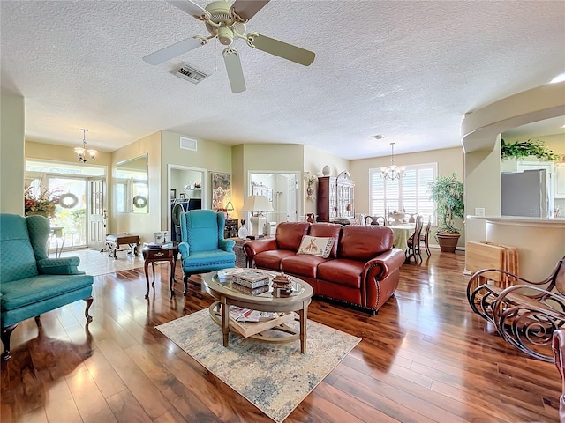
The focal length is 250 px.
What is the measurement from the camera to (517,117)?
330cm

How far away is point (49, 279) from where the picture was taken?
240cm

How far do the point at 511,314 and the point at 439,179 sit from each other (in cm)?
551

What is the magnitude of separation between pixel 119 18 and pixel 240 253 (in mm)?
3604

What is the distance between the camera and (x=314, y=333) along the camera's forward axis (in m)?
2.35

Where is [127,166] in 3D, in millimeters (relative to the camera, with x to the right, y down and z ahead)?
(-4258, -1225, 6777)

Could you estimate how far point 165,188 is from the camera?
550cm

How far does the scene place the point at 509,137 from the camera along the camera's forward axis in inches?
203

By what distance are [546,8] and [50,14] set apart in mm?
4153

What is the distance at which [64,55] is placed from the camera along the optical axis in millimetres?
2684

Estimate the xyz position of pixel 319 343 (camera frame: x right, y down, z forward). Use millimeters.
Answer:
(325, 1171, 2188)

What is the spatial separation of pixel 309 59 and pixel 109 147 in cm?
694

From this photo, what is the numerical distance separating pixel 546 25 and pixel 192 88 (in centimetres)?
387

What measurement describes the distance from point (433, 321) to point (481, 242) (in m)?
1.57

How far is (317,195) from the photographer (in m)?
7.09

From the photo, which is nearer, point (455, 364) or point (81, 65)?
point (455, 364)

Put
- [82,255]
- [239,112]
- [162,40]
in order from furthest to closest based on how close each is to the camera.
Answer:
[82,255] → [239,112] → [162,40]

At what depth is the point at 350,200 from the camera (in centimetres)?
805

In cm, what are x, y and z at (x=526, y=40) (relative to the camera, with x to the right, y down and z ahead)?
(239, -168, 241)

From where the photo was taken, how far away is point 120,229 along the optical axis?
6.98 metres

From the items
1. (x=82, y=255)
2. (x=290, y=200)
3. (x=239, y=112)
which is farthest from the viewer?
(x=290, y=200)

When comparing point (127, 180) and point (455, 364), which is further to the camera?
point (127, 180)

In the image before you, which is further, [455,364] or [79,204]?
[79,204]
